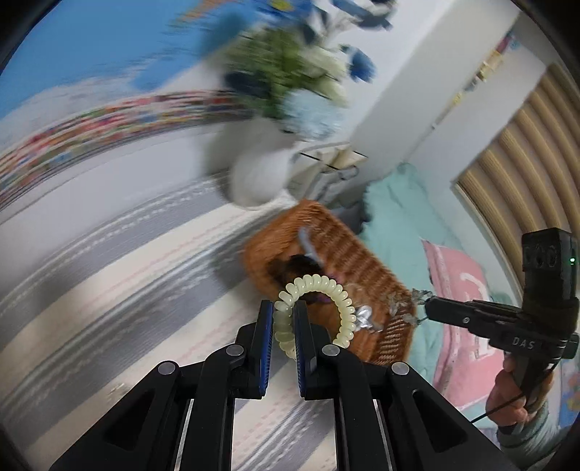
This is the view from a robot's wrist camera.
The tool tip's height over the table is 170 millimeters.
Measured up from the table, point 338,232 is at 47 millimeters.
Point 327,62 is 271 millimeters above the table.
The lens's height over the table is 287 millimeters.
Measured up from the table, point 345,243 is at 41 millimeters.
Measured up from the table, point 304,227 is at 26 millimeters.
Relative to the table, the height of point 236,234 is 0 millimeters.
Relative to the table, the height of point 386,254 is 19 millimeters.
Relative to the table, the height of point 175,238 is 0 millimeters.
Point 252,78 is 215 millimeters above the table.
